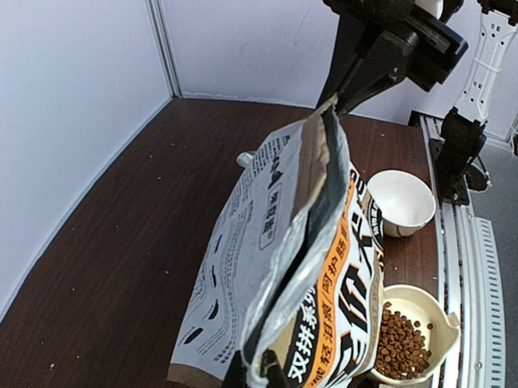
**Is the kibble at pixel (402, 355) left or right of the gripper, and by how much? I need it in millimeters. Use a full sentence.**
The side-to-side move that centers the gripper on the kibble at pixel (402, 355) is 178 millimeters right.

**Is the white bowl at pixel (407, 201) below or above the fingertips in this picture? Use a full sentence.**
The white bowl at pixel (407, 201) appears above the fingertips in the picture.

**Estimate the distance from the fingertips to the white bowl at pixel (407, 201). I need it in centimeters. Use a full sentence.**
Measured from the fingertips, the white bowl at pixel (407, 201) is 44.2 centimeters away.

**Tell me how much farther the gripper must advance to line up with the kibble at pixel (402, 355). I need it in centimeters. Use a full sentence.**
Only counting the approach direction, the kibble at pixel (402, 355) is forward of the fingertip plane by 12.7 centimeters.

